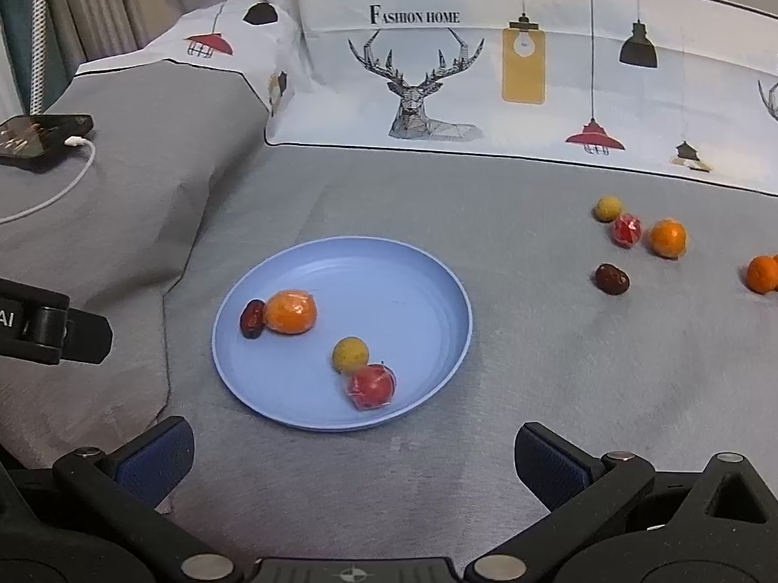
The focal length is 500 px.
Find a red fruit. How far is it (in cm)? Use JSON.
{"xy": [372, 388], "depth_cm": 32.7}
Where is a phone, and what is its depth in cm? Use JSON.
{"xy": [28, 139], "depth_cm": 37.0}
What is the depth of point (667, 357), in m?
0.333
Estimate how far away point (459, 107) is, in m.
0.633
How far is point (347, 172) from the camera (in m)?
0.573
